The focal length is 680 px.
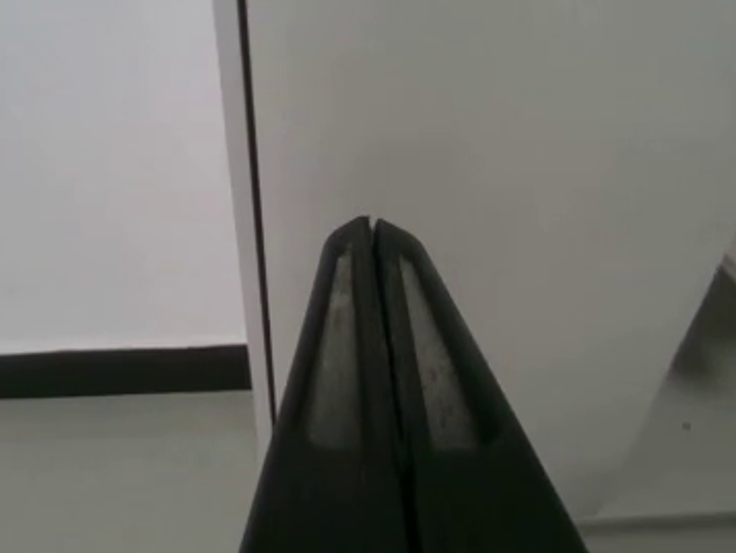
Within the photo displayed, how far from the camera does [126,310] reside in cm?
62.6

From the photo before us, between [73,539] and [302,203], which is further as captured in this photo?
[73,539]

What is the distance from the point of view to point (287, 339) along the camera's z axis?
0.321 m

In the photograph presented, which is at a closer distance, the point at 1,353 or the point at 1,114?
the point at 1,114

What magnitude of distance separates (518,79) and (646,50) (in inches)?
1.89

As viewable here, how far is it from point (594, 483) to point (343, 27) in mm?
348

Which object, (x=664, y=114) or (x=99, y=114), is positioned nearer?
(x=664, y=114)

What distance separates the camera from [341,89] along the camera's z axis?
0.812 feet

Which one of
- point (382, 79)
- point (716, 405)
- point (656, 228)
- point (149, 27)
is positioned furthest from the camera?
point (716, 405)

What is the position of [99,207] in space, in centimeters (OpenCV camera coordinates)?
(-22.6, -5.8, 55.4)

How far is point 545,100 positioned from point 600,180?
0.050 m

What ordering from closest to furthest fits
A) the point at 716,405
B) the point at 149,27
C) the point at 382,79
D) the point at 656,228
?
the point at 382,79
the point at 656,228
the point at 149,27
the point at 716,405

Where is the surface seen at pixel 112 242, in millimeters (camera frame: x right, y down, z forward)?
(-224, -30, 578)

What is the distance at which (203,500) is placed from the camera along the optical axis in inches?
24.01

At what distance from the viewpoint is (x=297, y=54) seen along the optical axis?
237 millimetres

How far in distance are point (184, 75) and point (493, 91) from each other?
30.5cm

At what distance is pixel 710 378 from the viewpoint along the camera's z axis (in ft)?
1.922

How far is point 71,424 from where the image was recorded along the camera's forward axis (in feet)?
2.154

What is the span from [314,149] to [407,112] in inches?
1.49

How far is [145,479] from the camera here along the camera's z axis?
0.621 meters

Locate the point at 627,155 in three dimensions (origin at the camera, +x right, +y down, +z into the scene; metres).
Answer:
(0.106, -0.050, 0.288)

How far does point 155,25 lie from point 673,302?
37.5 cm

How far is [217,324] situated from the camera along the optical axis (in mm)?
647
